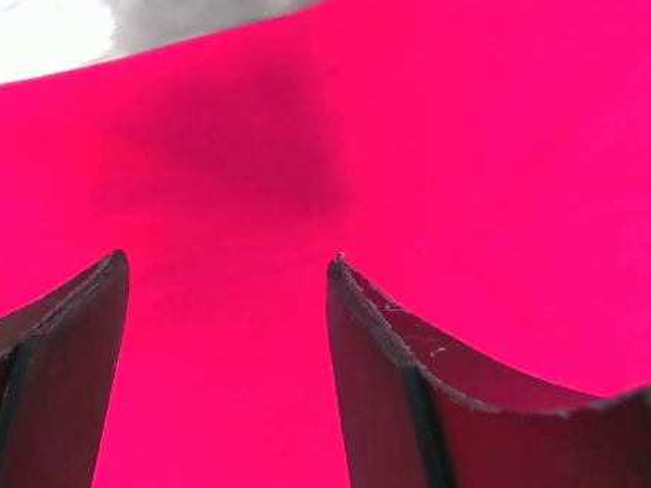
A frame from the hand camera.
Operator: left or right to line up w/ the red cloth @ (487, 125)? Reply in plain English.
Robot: Going by the photo, right.
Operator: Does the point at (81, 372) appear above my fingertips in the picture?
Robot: No.
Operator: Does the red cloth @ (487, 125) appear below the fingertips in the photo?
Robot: No.
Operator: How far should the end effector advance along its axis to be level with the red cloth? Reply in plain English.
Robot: Close to 2.6 inches.
